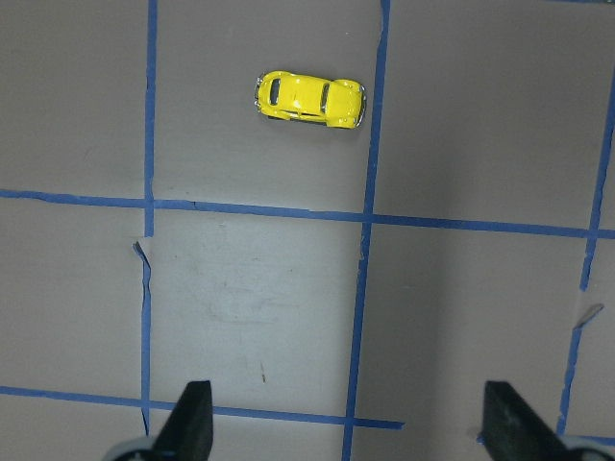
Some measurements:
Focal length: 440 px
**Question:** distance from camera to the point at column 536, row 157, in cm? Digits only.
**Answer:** 46.5

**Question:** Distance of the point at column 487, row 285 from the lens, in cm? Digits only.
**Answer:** 48.6

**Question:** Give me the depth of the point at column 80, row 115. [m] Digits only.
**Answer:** 0.476

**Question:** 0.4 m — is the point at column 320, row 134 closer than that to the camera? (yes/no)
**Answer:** no

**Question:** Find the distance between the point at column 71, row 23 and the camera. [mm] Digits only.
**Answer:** 462

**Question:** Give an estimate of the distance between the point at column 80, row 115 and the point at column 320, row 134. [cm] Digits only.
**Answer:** 25.9

